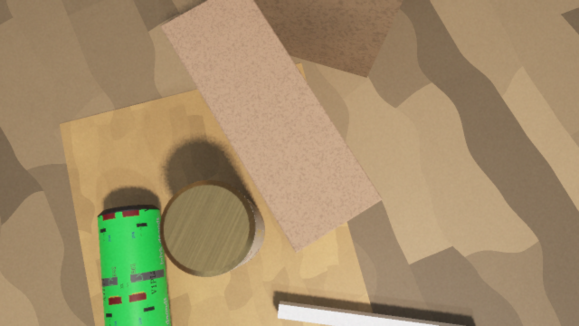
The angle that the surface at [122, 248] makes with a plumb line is 87 degrees.
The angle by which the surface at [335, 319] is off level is 0 degrees.
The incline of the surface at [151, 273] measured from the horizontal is 51 degrees.
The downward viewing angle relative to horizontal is 80 degrees.
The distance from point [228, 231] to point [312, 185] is 66 mm.
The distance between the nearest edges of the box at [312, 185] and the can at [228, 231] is 10 mm.
